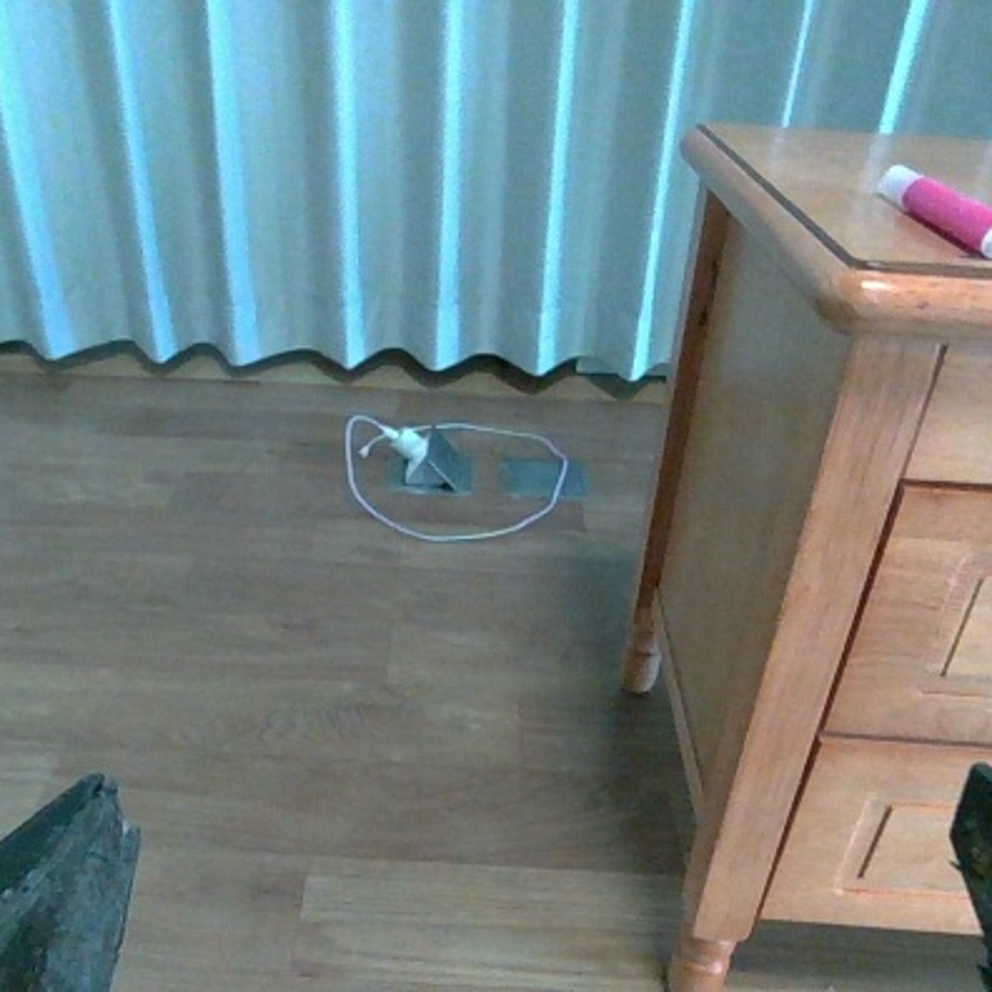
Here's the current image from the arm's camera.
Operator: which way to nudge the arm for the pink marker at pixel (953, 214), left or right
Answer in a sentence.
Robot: To bring the tool in line with the pink marker at pixel (953, 214), nudge it right.
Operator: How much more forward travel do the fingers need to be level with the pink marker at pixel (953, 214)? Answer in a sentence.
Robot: Along the gripper's pointing direction, the pink marker at pixel (953, 214) lies ahead of the fingertips by 38.0cm.
